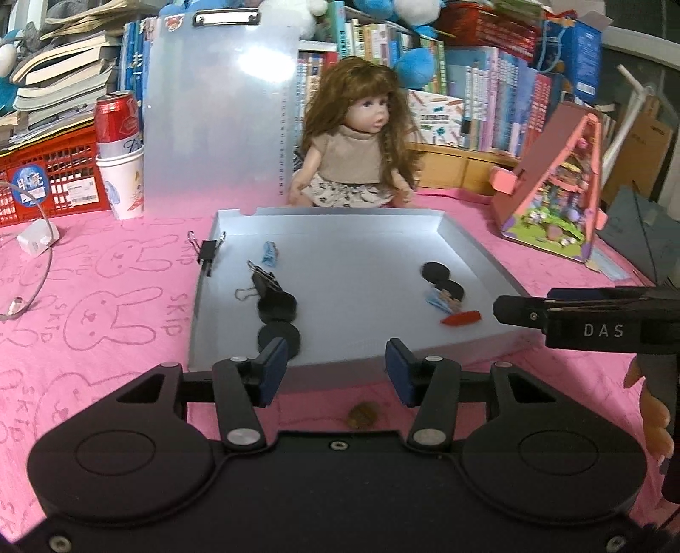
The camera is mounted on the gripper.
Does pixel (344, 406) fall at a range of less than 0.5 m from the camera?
yes
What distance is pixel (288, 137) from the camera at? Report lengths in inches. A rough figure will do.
16 in from the camera.
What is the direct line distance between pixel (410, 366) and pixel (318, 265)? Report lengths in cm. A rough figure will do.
About 24 cm.
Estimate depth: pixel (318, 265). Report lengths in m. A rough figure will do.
0.33 m.
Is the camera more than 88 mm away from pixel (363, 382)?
yes
